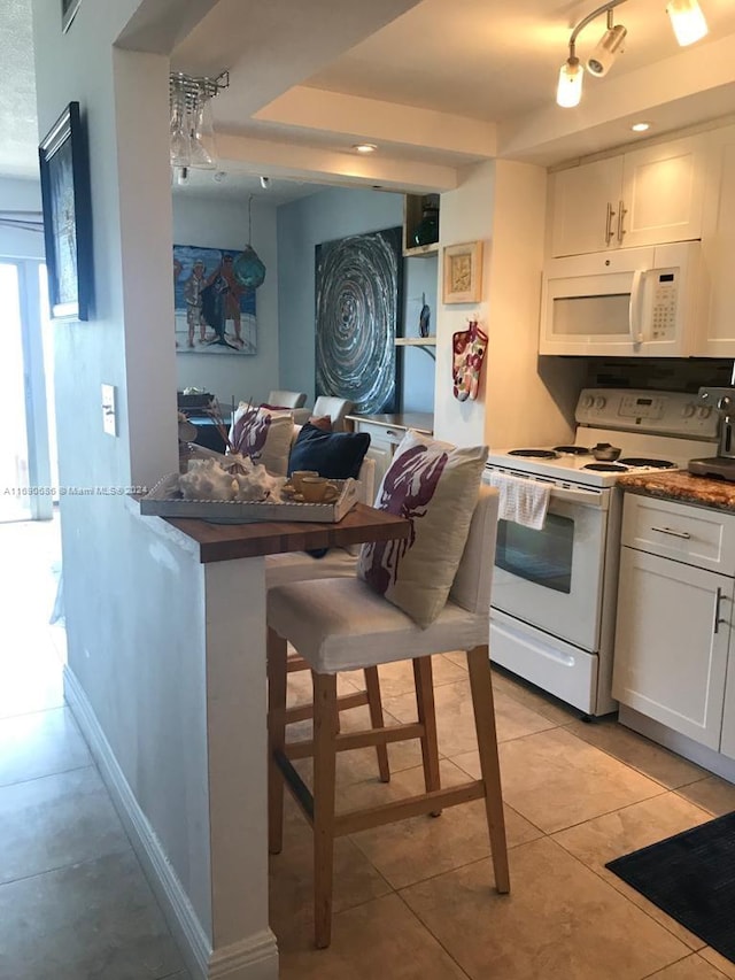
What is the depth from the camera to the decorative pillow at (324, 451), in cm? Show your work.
Edges: (291, 450), (368, 450)
True size across the view ~ 23.2 cm
Size in the image = 368 - 291 = 77 px
Focal length ~ 770 px
Depth = focal length * true size / size in the image = 770 * 23.2 / 77 = 232.0 cm
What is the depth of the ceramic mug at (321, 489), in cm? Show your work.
Edges: (300, 489), (339, 489)
True size across the view ~ 8.3 cm
Size in the image = 339 - 300 = 39 px
Depth = focal length * true size / size in the image = 770 * 8.3 / 39 = 163.9 cm
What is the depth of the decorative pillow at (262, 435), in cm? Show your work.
Edges: (229, 430), (292, 445)
True size across the view ~ 25.2 cm
Size in the image = sqrt((292 - 229)**2 + (445 - 430)**2) = 65 px
Depth = focal length * true size / size in the image = 770 * 25.2 / 65 = 298.5 cm
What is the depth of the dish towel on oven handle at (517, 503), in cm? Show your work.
Edges: (482, 479), (550, 495)
True size across the view ~ 26.6 cm
Size in the image = sqrt((550 - 482)**2 + (495 - 479)**2) = 70 px
Depth = focal length * true size / size in the image = 770 * 26.6 / 70 = 292.6 cm
